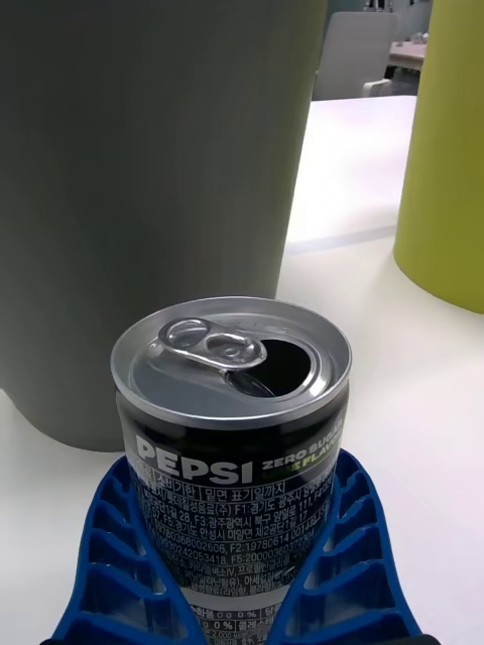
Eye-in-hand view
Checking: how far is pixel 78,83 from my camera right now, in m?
about 0.090 metres
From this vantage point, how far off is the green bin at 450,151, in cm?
about 24.5 centimetres
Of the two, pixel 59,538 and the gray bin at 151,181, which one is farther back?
pixel 59,538
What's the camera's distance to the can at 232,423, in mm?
about 79 millimetres
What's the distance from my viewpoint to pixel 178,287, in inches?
about 5.4 inches
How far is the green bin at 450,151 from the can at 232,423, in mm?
about 247 millimetres
